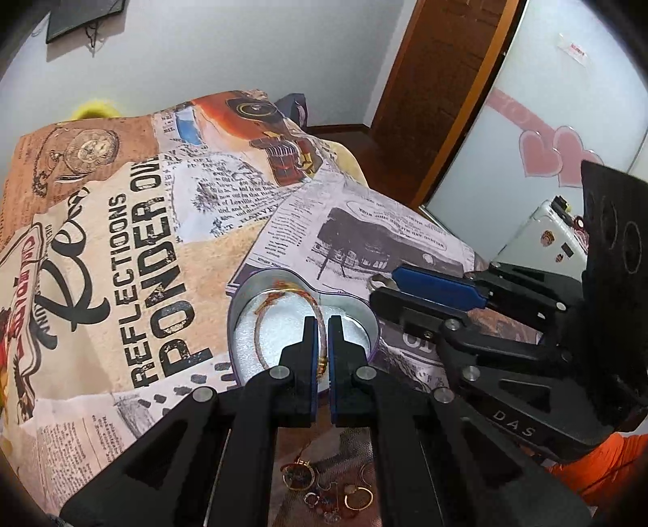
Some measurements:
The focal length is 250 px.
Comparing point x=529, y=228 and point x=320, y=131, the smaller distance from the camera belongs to point x=529, y=228.
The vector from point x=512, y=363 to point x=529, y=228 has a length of 82 centimetres.
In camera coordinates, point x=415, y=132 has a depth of 164 centimetres.
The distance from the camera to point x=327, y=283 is 22 centimetres.
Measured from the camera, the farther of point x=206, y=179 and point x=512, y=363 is point x=206, y=179.
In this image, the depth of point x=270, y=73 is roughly 114 centimetres.
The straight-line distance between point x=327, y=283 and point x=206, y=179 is 19 centimetres.
